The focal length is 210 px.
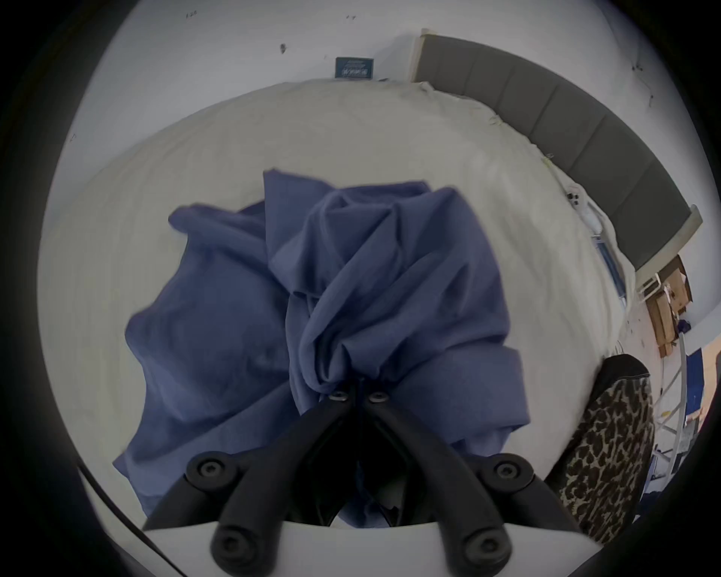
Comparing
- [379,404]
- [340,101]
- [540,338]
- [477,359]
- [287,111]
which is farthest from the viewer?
[340,101]

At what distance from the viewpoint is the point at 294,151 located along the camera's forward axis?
0.24 m

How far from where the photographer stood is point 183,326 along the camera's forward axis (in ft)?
0.39

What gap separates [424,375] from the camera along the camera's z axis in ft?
0.34

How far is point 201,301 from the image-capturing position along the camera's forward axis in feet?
0.42

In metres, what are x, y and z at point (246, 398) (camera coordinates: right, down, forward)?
(-0.071, 0.068, 0.109)

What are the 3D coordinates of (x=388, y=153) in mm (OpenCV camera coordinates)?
(39, -193, 260)

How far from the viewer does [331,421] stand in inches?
2.75

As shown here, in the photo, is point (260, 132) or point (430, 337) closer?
point (430, 337)

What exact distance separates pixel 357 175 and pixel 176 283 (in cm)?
21.7

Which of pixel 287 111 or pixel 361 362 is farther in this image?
pixel 287 111

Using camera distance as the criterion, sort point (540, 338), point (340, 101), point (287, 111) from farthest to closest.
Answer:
point (340, 101), point (287, 111), point (540, 338)

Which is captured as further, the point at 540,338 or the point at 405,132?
the point at 405,132

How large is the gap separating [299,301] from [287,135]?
0.992 ft

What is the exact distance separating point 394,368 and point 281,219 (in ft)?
0.43

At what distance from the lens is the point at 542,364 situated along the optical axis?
0.498 feet

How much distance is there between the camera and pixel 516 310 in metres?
0.18

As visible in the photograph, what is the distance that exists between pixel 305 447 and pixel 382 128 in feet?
1.36

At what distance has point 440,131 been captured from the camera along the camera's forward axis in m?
0.33

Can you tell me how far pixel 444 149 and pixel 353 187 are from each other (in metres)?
0.21

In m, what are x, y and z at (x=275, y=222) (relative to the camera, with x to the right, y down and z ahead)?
(-0.065, -0.051, 0.149)

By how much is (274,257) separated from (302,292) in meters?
0.04

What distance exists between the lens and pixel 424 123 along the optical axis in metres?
0.34
